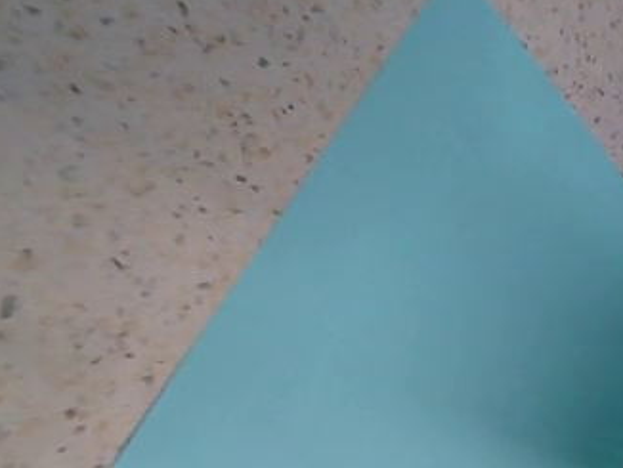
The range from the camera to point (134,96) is 19.4 centimeters.
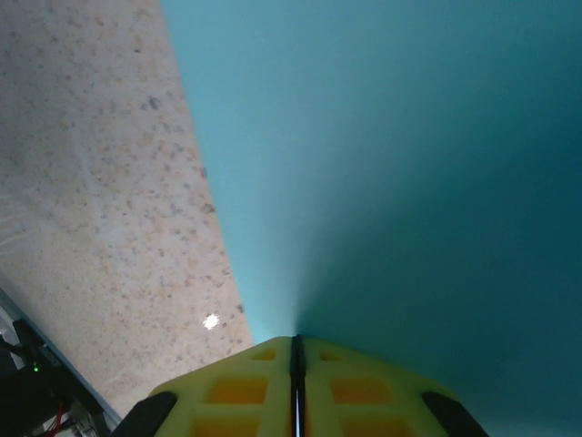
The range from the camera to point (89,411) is 33.1 centimeters.
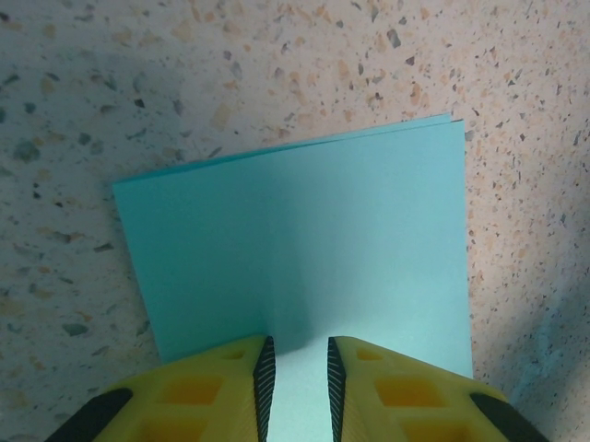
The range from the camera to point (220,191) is 7.8 centimeters.
